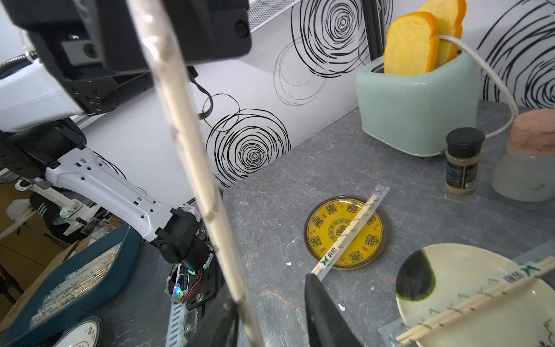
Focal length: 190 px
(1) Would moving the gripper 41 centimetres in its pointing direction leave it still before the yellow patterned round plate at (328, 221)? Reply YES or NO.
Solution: NO
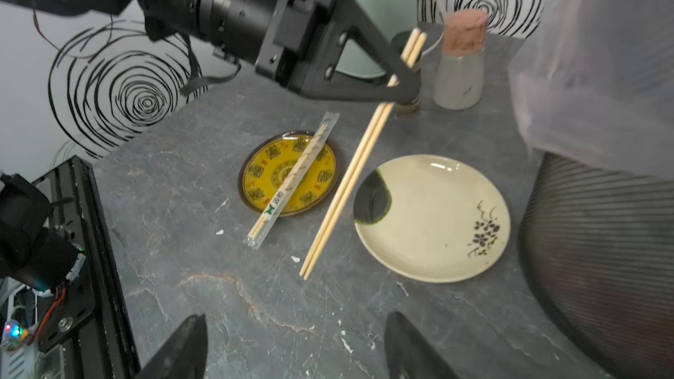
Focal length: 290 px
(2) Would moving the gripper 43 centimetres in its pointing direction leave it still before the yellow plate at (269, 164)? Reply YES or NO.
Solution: NO
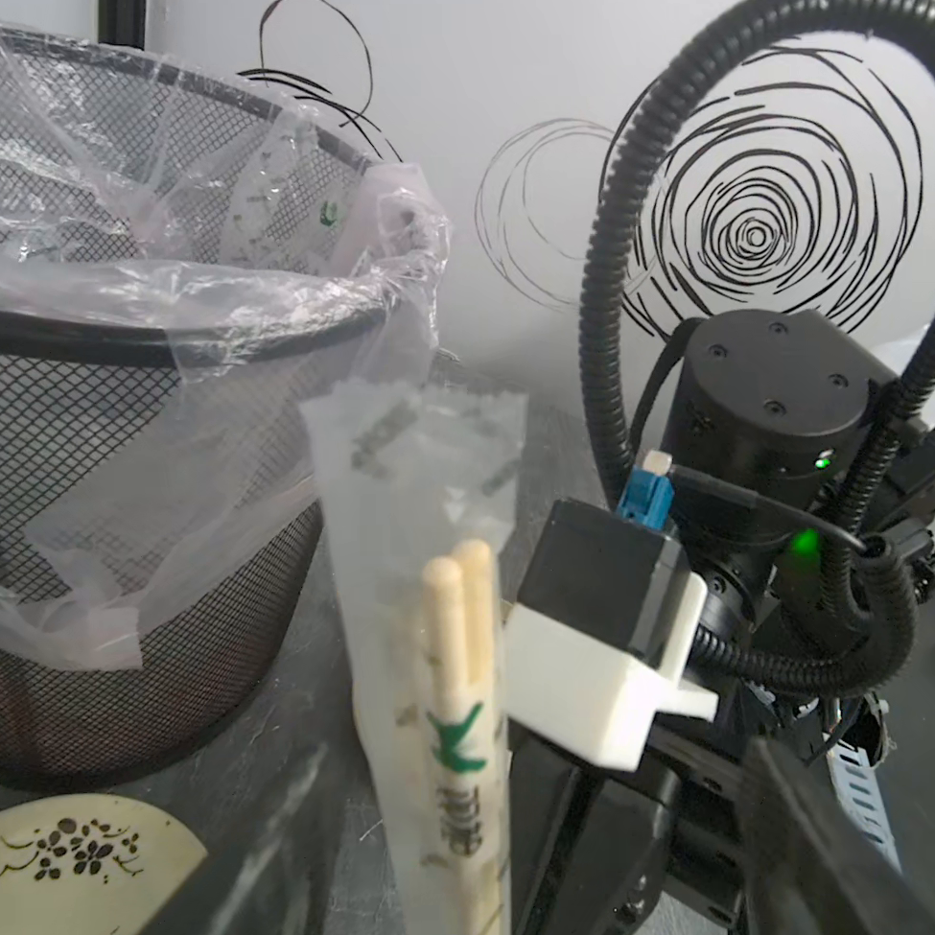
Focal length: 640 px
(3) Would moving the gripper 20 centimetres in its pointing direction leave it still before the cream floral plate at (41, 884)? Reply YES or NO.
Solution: NO
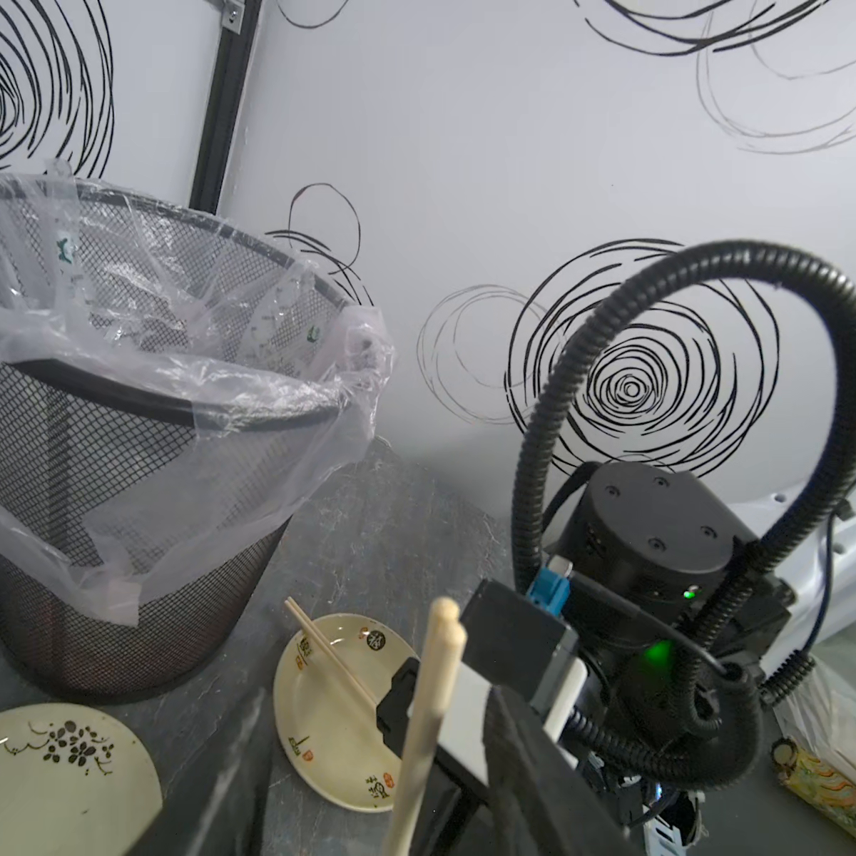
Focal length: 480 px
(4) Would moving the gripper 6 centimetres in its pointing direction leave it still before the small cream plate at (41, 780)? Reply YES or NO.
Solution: YES
